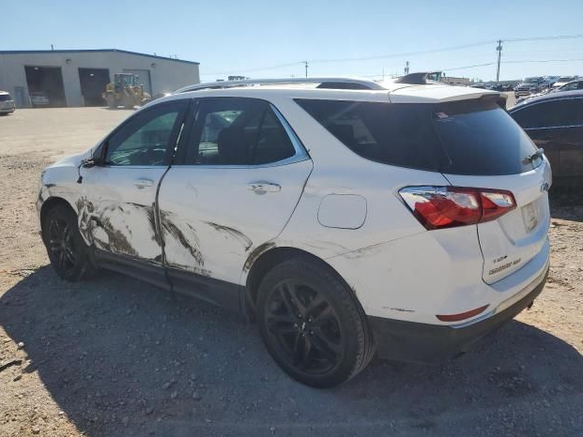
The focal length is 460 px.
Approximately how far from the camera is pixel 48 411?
2.72 meters

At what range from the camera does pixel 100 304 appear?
4064 millimetres

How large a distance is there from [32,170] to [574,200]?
1088cm

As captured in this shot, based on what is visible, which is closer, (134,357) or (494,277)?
(494,277)

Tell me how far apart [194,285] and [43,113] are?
3812 cm

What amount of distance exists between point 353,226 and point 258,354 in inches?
54.5

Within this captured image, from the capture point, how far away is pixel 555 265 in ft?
14.8

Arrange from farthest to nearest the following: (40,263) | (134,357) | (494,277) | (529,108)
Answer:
(529,108) → (40,263) → (134,357) → (494,277)

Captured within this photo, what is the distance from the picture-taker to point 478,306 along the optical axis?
2.27m

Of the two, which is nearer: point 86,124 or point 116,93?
point 86,124

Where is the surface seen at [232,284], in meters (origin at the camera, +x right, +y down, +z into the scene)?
(-0.39, 0.43, 3.03)

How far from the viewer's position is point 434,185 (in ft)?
7.22

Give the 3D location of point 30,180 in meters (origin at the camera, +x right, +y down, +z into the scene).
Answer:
(-5.36, -0.78, 9.46)

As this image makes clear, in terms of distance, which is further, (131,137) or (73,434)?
(131,137)

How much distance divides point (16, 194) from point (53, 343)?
588cm

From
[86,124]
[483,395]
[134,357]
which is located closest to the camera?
[483,395]

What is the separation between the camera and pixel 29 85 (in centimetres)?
4926

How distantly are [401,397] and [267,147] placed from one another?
171 centimetres

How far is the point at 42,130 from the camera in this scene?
843 inches

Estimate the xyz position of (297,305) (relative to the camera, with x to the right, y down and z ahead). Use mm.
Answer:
(34, 517, 2752)

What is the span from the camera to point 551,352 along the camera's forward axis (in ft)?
10.2

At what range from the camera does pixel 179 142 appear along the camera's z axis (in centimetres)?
335

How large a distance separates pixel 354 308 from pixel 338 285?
0.15 m
